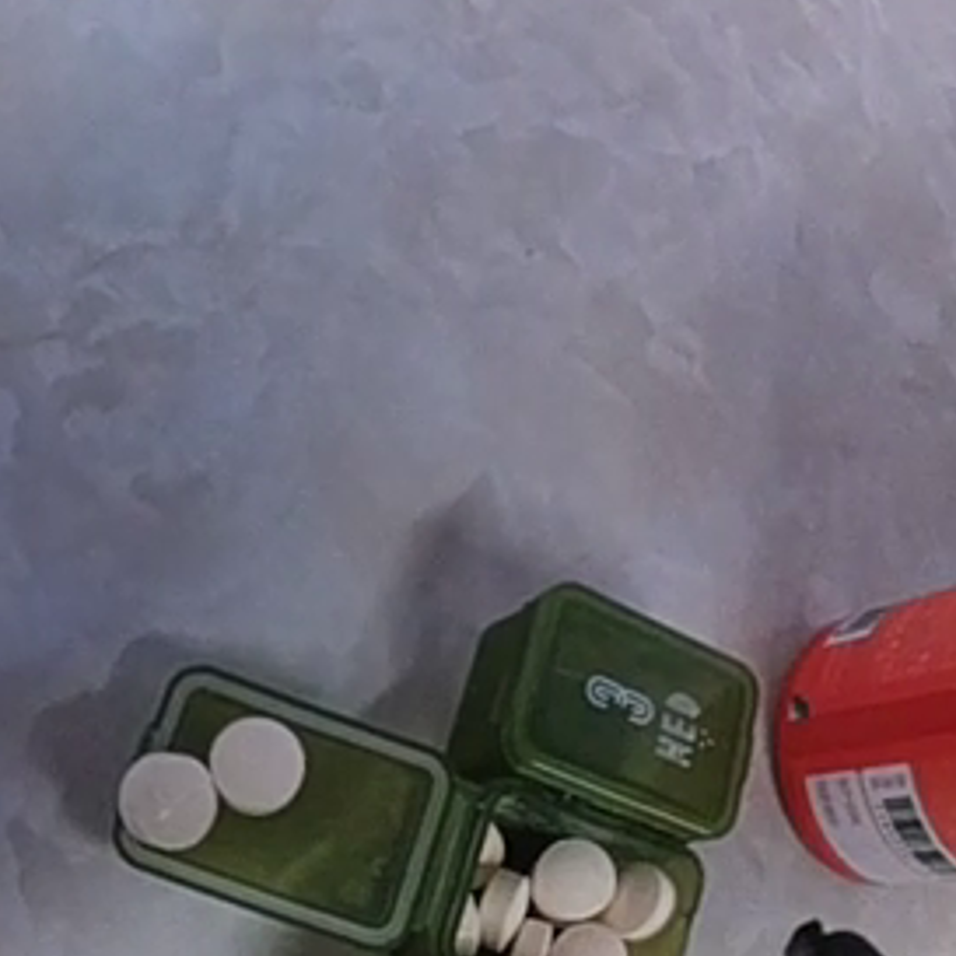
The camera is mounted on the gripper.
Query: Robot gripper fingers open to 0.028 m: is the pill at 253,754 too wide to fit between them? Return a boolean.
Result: False
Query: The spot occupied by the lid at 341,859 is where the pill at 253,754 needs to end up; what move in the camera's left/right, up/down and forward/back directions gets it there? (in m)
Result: right: 0.011; down: 0.014; forward: 0.000
